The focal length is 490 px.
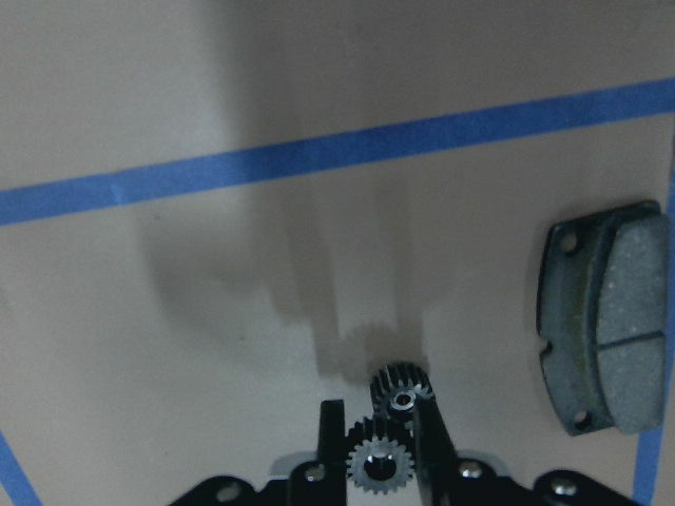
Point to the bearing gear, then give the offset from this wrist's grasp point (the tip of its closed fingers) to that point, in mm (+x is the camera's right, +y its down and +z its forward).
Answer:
(380, 464), offset (-2, -5, -37)

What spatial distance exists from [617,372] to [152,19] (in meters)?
0.18

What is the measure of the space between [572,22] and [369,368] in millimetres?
122

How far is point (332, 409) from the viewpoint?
0.483 ft

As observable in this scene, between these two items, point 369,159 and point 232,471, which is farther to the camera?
point 232,471

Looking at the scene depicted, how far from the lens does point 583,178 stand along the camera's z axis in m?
0.15

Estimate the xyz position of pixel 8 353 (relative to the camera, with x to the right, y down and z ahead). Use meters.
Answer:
(-0.107, 0.032, 0.157)

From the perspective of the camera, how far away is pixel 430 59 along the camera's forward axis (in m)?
0.13

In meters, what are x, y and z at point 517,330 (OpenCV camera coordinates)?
(0.062, 0.026, 0.171)

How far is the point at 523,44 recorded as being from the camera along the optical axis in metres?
0.13

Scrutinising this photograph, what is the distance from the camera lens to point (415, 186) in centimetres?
14.7

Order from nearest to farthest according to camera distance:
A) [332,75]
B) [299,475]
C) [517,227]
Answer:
[299,475]
[332,75]
[517,227]

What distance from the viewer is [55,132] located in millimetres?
132

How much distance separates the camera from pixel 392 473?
0.13m

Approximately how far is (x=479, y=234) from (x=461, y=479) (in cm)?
7.4

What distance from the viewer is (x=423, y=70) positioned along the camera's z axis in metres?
0.13

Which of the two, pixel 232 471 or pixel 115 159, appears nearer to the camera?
pixel 115 159

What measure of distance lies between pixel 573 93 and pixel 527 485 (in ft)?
0.35
